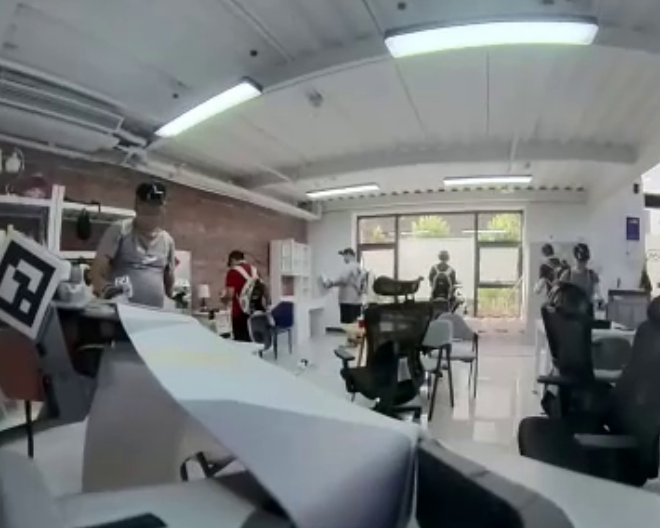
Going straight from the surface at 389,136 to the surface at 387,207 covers 1.6m.
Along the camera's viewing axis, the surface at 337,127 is 3.1m out.
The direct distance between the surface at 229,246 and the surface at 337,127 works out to 2.6m.
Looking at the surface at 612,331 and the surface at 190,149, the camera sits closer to the surface at 612,331.
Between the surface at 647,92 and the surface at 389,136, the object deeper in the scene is the surface at 389,136.
